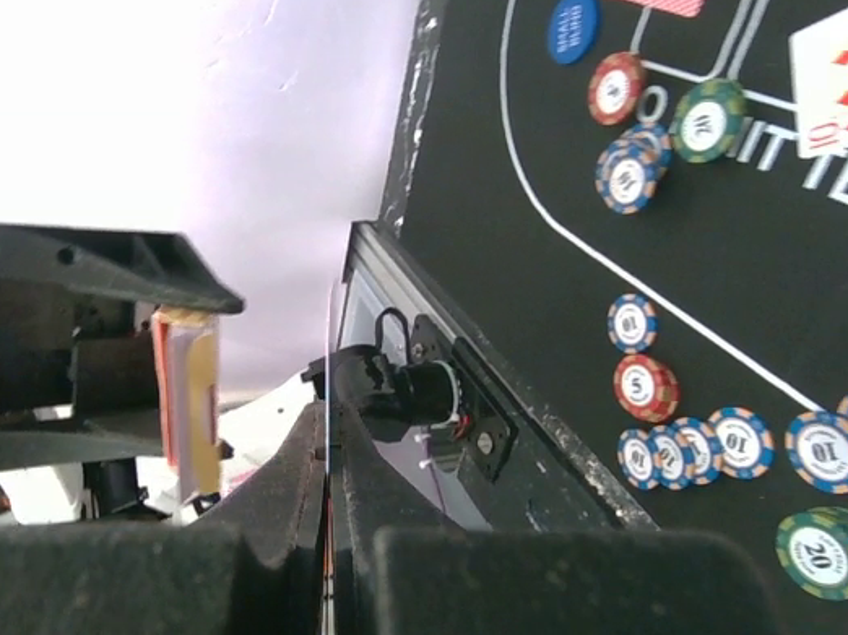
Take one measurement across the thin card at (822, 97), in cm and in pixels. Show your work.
Actual size ≈ 6.4 cm
Edge pixels: (822, 20), (822, 155)
Size in the image = 155 − 20 = 135 px
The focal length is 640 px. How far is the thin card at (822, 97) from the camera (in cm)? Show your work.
Depth = focal length × actual size / size in the image = 640 × 6.4 / 135 = 30.3 cm
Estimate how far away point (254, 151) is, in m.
0.766
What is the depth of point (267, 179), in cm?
79.2
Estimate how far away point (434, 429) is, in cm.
69.4
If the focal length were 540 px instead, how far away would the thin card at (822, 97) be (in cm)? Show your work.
Depth = focal length × actual size / size in the image = 540 × 6.4 / 135 = 25.6 cm
